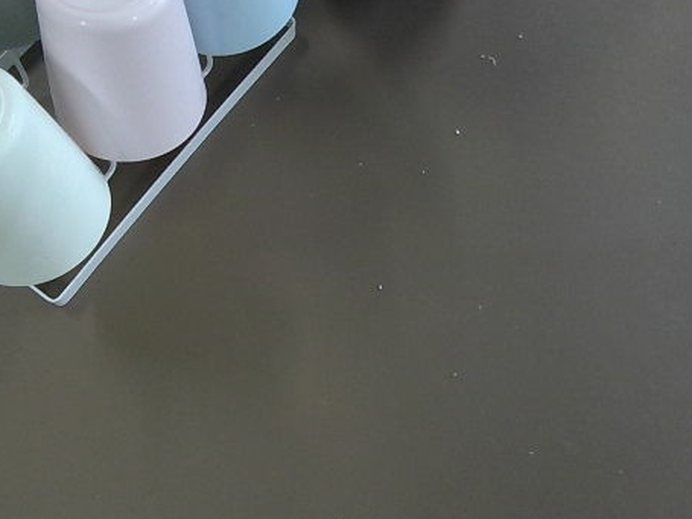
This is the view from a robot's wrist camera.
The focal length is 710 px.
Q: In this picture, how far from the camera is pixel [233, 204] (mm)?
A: Approximately 427 mm.
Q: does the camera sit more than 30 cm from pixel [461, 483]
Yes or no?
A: yes
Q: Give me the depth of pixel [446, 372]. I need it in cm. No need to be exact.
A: 42 cm, roughly.
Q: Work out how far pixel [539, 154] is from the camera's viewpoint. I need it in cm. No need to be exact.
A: Maybe 45 cm.
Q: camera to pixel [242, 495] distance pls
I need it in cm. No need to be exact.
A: Somewhere near 39 cm.
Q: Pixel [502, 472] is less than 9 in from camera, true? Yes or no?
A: no
